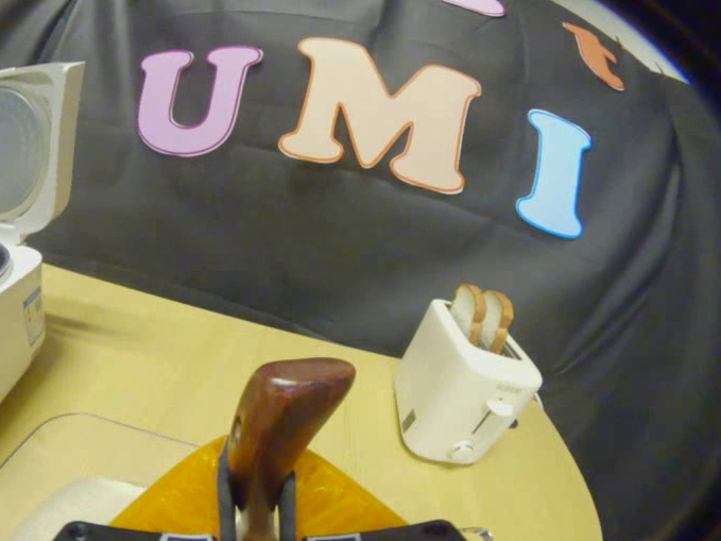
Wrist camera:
- the wooden spoon @ [279, 408] distance from the wooden table @ [152, 361]: 419 mm
- the point at [431, 80] distance from the white toaster @ [465, 387]: 645 mm
- the point at [3, 372] distance from the point at [107, 317]: 272 mm
- the point at [97, 361] distance from the point at [222, 182]: 449 mm
- the point at [295, 493] distance from the point at [215, 215]: 648 mm
- the white toaster @ [465, 387] distance from lens: 352 mm
